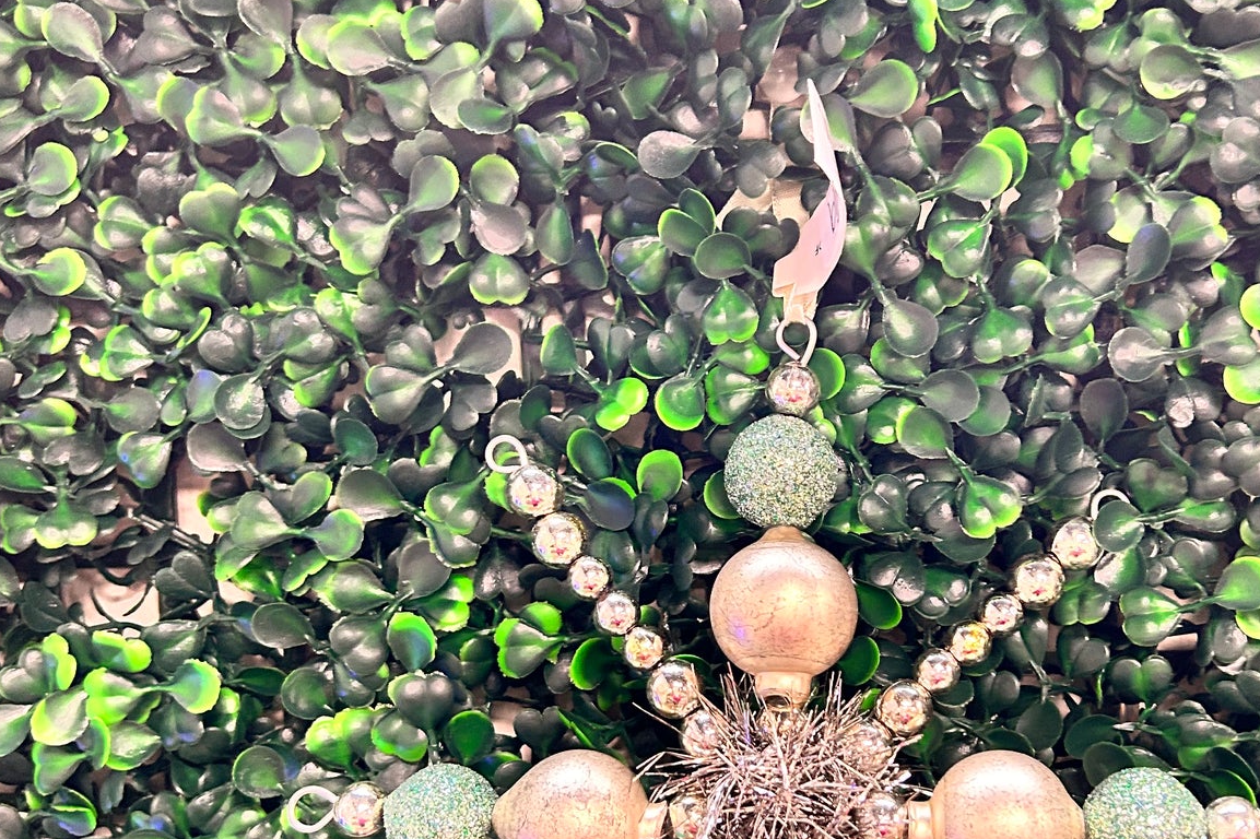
Prompt: i need the depth for the large wooden bead @ <782, 612>
1. 230 millimeters 2. 160 millimeters
Response: 1

Prompt: Not the pixel distance, the real one: how far is the tinsel pom center @ <782, 815> from the large wooden bead @ <782, 612>?
1. 22 millimeters 2. 53 millimeters 3. 34 millimeters
Response: 3

Prompt: please estimate depth for the ornament arm with beads @ <825, 822>
1. 237 millimeters 2. 134 millimeters 3. 419 millimeters 4. 76 millimeters
Response: 1

Prompt: What's the range from the camera to the tinsel pom center?
1. 416 millimeters 2. 736 millimeters 3. 235 millimeters
Response: 3

Prompt: What's the depth of the point at <1050, 836> in this frame?
1. 226 millimeters 2. 339 millimeters
Response: 1

Prompt: Along the viewing direction, how far away is the point at <1247, 79>?
1. 66 millimeters 2. 127 millimeters 3. 34 millimeters 4. 248 millimeters
Response: 4

